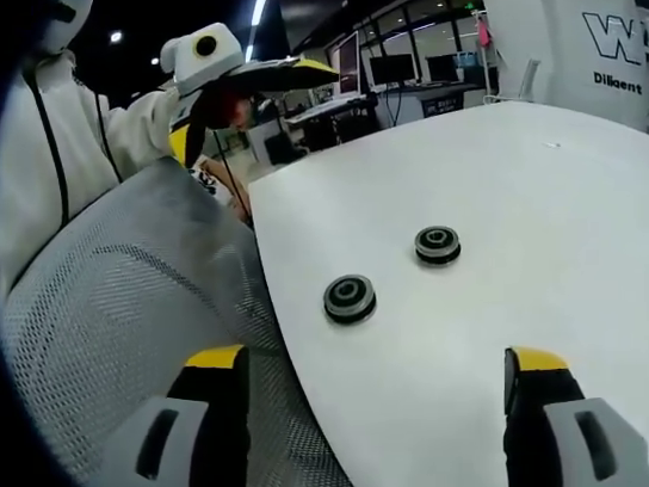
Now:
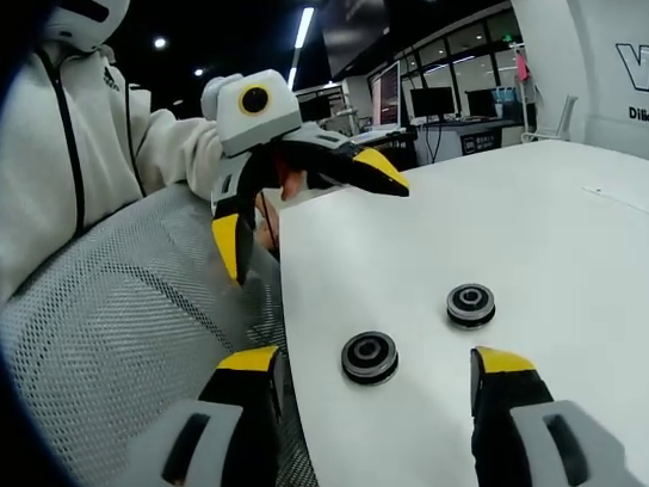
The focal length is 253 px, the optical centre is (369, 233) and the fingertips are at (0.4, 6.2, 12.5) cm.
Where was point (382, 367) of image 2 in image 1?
[362, 305]
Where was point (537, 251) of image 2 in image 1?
[498, 198]
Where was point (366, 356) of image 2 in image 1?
[346, 296]
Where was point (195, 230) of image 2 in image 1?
[173, 206]
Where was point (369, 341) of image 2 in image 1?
[347, 283]
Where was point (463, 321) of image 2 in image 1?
[431, 259]
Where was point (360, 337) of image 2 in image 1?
[339, 280]
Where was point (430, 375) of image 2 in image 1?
[406, 311]
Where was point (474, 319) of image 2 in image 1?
[441, 256]
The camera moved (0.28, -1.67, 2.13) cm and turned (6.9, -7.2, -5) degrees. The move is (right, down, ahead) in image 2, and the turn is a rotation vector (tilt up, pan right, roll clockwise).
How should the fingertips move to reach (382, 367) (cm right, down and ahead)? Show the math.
Match in image 1: (362, 305)
Lens distortion: too large to triangulate
Depth by eye ≈ 15.9 cm
Right of the camera ≈ 0.9 cm
Down from the camera ≈ 9.4 cm
Offset = (right, down, depth) - fingertips = (0.9, 9.4, 15.9) - (0.4, 6.2, 12.5) = (0.5, 3.2, 3.4) cm
Between the fingers? no
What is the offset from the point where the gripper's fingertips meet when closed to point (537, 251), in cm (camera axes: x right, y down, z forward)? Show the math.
Match in image 1: (498, 198)
Lens distortion: too large to triangulate
Depth by eye ≈ 25.4 cm
Right of the camera ≈ 20.1 cm
Down from the camera ≈ 2.2 cm
Offset = (right, down, depth) - fingertips = (20.1, 2.2, 25.4) - (0.4, 6.2, 12.5) = (19.7, -4.0, 12.9) cm
Between the fingers? no
